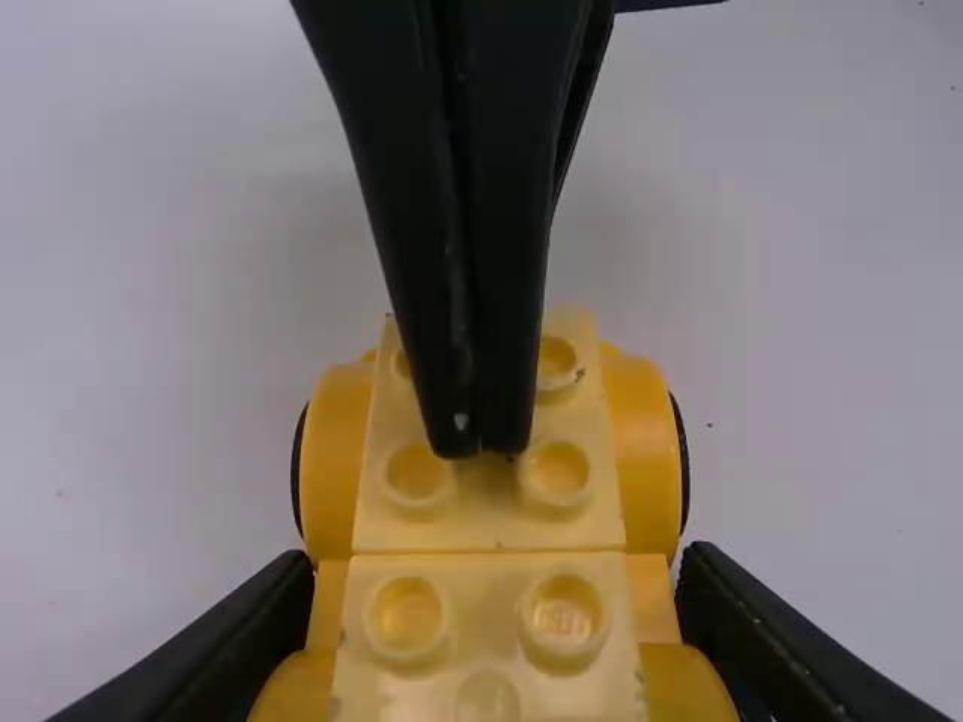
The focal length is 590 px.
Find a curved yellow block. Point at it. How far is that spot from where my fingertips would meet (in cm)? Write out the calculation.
Where the fingertips would meet: pixel (497, 580), depth ≈ 9.5 cm
Curved yellow block: pixel (637, 391), depth ≈ 8.5 cm
Ahead = object depth − fingertip depth = 8.5 − 9.5 = -1.0 cm
Right of the fingertips ≈ 2.0 cm
Down from the fingertips ≈ -3.1 cm
Distance = √(ahead² + right² + down²) = √((-1.0)² + 2.0² + (-3.1)²) = 3.8 cm
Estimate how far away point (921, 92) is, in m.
0.19
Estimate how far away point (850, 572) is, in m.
0.10
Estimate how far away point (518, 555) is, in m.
0.07
